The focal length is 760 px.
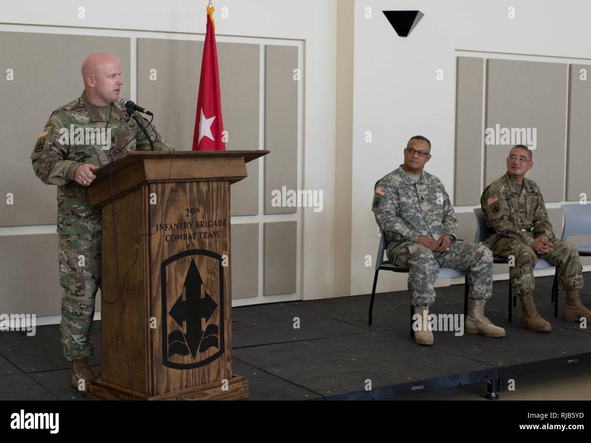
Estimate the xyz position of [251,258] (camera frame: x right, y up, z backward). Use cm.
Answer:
(-33, -28, -562)

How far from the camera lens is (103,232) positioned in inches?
132

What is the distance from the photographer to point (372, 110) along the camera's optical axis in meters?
5.87

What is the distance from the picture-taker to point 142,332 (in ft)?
10.2

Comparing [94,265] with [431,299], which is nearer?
[94,265]

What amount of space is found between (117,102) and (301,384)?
5.33 feet

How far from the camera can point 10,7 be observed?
15.2ft

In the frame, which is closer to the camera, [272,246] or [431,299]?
[431,299]

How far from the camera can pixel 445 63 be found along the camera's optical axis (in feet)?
20.3

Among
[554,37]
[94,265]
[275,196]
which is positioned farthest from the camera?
[554,37]

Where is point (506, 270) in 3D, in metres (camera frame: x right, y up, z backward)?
(1.88, -0.44, -6.77)

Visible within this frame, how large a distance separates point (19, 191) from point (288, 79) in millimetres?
2075

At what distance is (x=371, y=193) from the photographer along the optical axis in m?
5.97

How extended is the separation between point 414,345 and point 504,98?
3.01 m

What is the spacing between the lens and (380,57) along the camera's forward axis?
230 inches

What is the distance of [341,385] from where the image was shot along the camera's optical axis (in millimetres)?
3654

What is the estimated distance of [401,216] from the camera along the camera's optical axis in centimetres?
488

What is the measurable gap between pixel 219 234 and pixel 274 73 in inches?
101

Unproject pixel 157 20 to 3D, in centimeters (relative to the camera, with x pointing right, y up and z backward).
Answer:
(-92, 135, -508)

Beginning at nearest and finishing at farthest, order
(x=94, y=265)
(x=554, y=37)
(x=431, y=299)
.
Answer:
1. (x=94, y=265)
2. (x=431, y=299)
3. (x=554, y=37)

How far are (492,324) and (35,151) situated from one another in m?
2.88

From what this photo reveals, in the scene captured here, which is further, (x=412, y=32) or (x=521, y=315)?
(x=412, y=32)

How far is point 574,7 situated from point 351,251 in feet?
10.4
